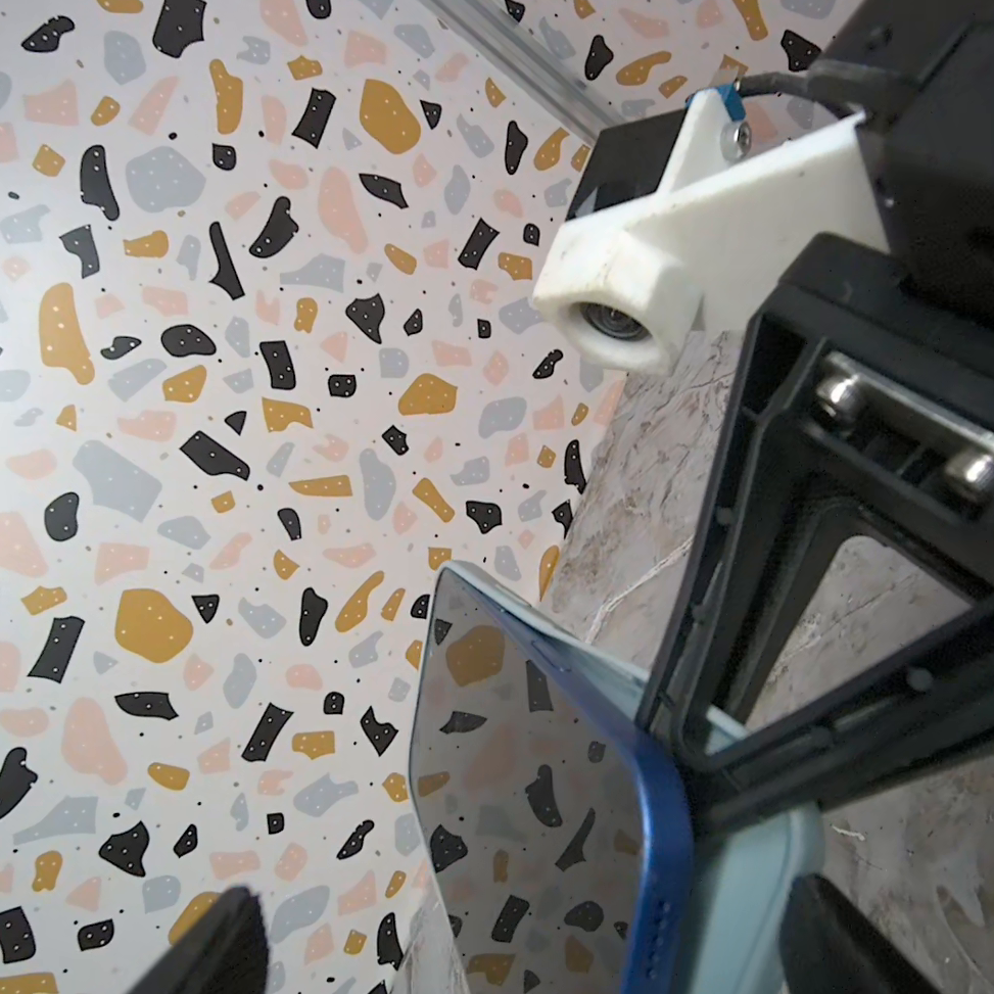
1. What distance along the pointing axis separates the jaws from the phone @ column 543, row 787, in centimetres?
2.9
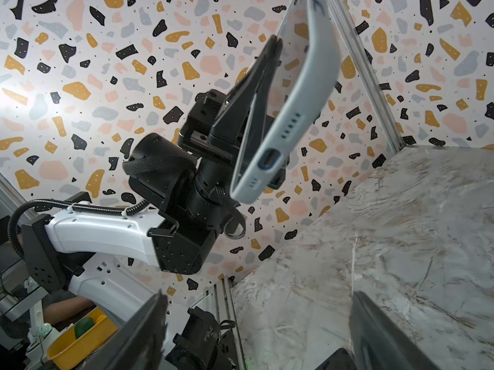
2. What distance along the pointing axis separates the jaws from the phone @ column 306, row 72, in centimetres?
0.8
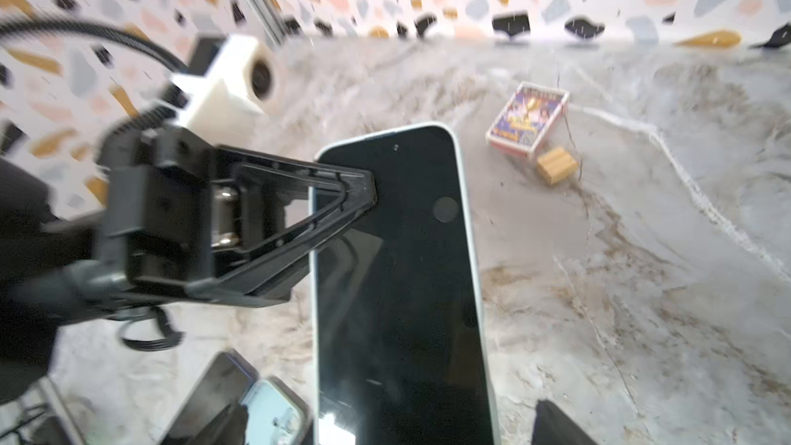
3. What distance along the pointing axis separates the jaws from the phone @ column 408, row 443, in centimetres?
1.8
